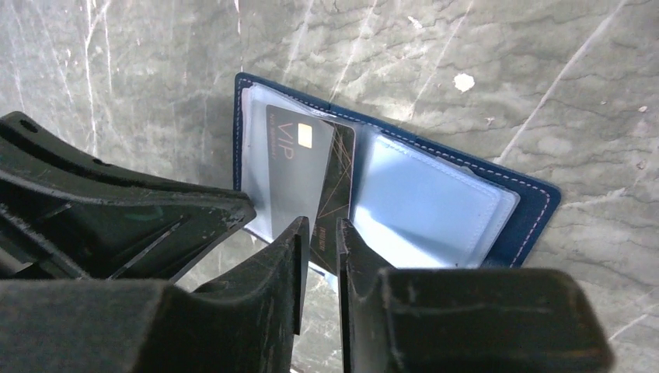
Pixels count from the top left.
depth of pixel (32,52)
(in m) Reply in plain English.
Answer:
About 0.305 meters from the camera.
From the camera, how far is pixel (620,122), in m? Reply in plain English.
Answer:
That's 0.109 meters.
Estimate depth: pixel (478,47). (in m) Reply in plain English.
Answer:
It's about 0.123 meters away.
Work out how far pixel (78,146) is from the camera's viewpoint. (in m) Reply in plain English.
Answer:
About 0.324 meters from the camera.
